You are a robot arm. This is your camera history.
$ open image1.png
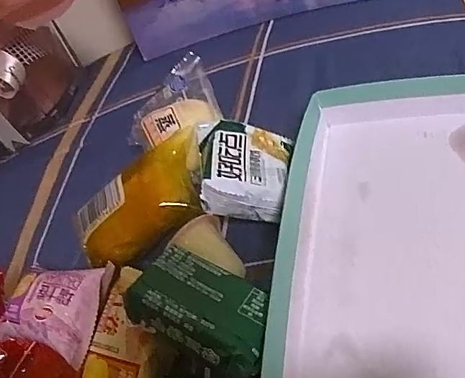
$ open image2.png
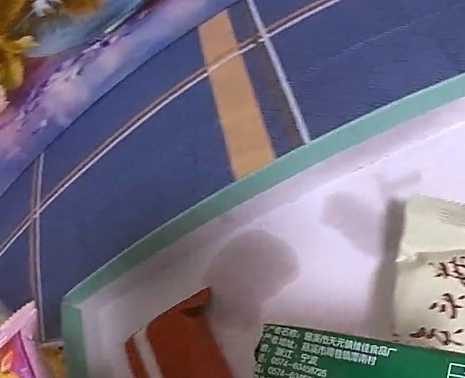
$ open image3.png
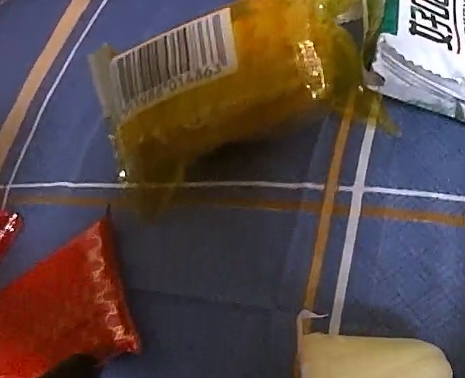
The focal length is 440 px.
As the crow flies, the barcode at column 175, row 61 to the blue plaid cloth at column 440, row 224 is 9.6 cm.
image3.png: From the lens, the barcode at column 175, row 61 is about 13.5 cm away.
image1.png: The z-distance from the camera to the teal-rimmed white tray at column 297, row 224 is 22.5 cm.
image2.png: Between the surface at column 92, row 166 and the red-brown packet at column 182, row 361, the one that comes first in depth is the red-brown packet at column 182, row 361.
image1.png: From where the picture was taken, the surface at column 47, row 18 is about 37.8 cm away.
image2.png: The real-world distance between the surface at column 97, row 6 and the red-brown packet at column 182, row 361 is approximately 26.9 cm.
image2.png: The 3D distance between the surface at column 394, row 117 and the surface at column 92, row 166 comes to 23.6 cm.
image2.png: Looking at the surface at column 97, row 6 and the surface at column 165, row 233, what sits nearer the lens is the surface at column 165, row 233.
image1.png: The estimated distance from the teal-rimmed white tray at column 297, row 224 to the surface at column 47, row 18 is 32.4 cm.
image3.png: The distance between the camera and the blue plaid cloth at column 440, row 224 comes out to 12.2 cm.
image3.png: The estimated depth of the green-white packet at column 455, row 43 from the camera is 10.9 cm.
